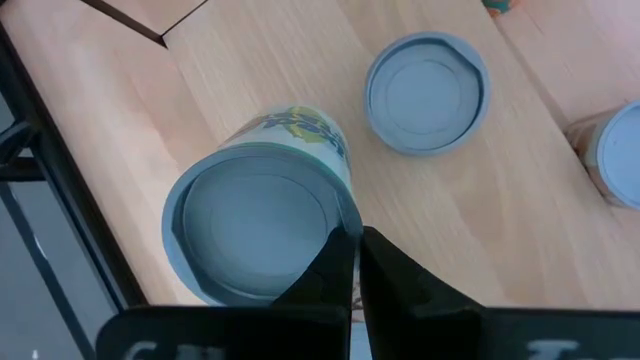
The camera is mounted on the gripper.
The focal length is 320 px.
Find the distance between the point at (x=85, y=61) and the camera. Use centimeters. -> 32.4 cm
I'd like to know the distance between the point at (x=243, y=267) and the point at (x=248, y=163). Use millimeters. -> 42 mm
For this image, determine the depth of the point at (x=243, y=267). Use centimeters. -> 12.6 cm
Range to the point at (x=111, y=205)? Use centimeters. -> 32.0 cm
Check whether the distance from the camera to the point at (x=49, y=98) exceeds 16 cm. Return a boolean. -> true
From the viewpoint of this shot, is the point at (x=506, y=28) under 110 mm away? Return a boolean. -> false
